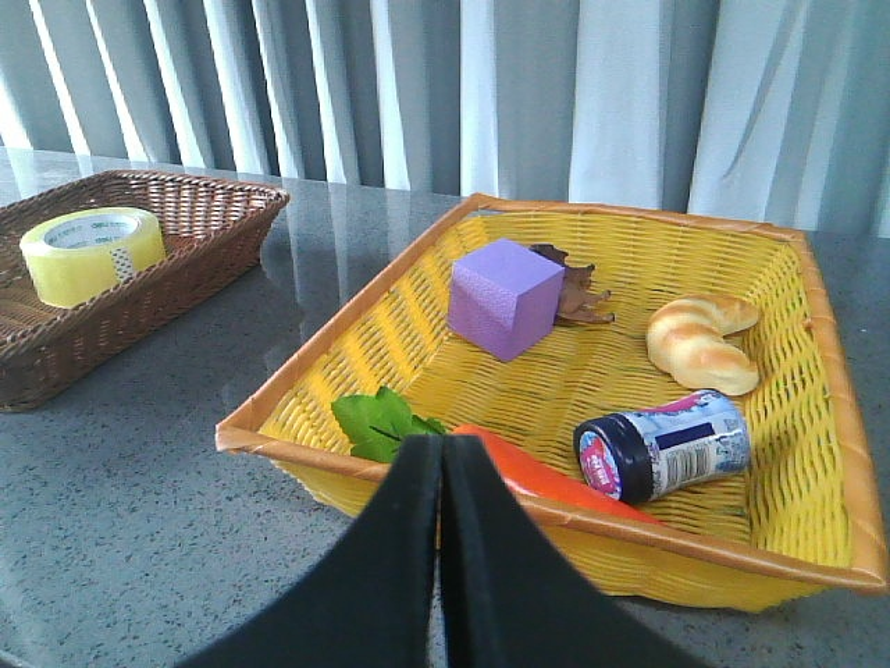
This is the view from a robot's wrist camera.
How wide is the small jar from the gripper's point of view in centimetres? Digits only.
4.2
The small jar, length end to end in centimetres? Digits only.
8.9
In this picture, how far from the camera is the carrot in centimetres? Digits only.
33.6
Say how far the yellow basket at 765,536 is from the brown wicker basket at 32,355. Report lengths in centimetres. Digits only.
44.1
